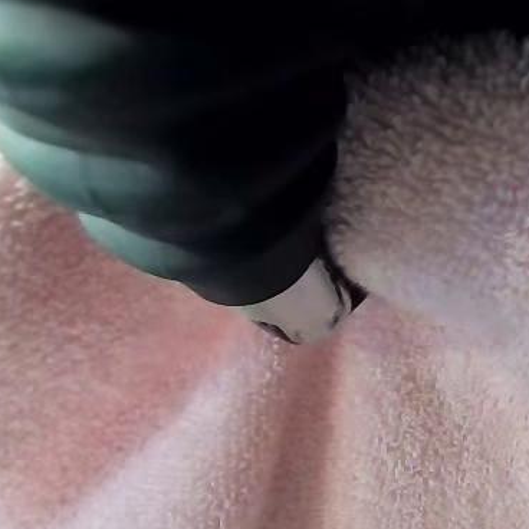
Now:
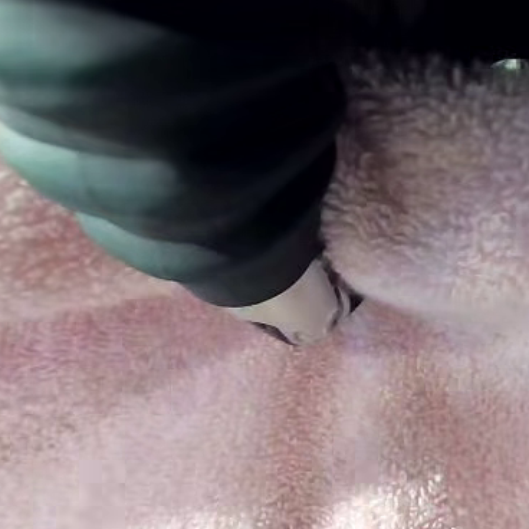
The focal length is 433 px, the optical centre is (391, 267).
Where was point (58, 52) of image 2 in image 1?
on the gripper
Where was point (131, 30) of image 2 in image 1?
on the gripper
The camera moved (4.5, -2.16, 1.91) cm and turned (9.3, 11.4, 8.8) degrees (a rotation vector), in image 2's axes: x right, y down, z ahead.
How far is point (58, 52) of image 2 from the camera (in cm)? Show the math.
Match in image 1: it moves with the camera, so can't triangulate
Depth ≈ 4.0 cm
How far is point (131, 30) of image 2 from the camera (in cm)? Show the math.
Match in image 1: it moves with the camera, so can't triangulate
Depth ≈ 4.0 cm
